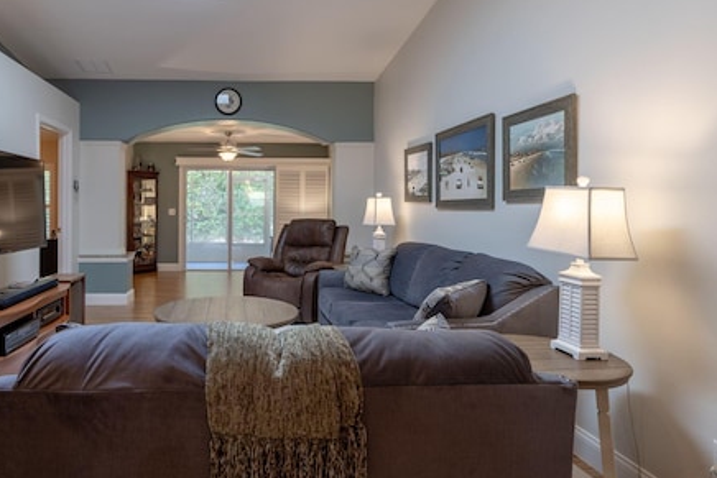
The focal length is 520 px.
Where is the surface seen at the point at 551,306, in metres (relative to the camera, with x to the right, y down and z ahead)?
(0.91, 0.32, 2.52)

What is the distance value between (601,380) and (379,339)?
3.26ft

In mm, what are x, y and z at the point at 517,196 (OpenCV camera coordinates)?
(925, -251, 3101)

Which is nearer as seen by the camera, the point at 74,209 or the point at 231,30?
the point at 231,30

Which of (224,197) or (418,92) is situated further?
(224,197)

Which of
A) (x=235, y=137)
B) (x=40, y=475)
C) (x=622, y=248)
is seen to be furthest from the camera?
(x=235, y=137)

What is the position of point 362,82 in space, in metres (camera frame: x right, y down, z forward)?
(0.04, -1.95, 6.48)

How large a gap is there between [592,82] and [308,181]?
728cm

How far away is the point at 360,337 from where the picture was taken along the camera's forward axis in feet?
4.02

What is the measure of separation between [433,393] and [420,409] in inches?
1.9

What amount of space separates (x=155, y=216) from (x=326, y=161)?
3236mm

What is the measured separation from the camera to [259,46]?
17.0 ft

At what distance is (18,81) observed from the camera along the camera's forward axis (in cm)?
427

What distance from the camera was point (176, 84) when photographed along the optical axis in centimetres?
613

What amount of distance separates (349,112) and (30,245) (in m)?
3.97

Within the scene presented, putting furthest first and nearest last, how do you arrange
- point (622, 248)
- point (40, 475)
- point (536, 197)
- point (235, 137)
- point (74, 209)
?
1. point (235, 137)
2. point (74, 209)
3. point (536, 197)
4. point (622, 248)
5. point (40, 475)

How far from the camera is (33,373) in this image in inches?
43.2

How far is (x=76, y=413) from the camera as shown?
1.09 m

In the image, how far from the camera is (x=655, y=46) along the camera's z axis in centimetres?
205

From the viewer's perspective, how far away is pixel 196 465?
1.13 m

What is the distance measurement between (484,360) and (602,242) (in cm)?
94

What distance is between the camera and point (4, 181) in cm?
325

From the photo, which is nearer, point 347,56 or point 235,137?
point 347,56
